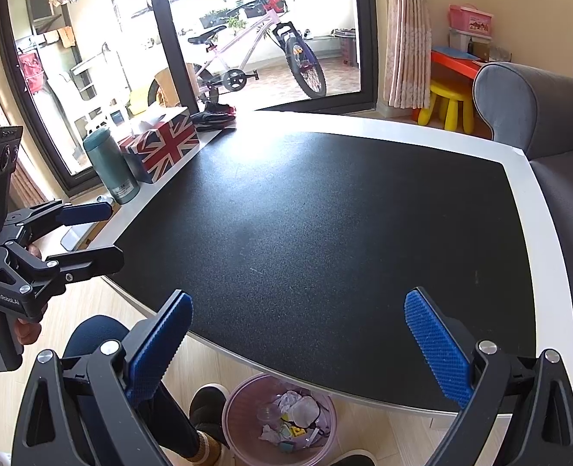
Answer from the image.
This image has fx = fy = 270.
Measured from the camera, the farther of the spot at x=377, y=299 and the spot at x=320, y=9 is the spot at x=320, y=9.
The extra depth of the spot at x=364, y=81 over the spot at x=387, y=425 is 88.8 centimetres.
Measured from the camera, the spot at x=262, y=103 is 152.9 centimetres away.
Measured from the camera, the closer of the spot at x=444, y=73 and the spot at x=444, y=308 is the spot at x=444, y=308.
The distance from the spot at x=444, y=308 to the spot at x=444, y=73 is 156.7 centimetres.
